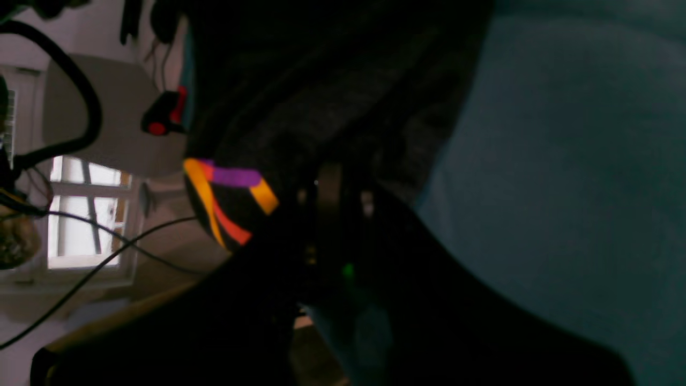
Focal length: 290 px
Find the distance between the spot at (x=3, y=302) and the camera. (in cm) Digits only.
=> 137.4
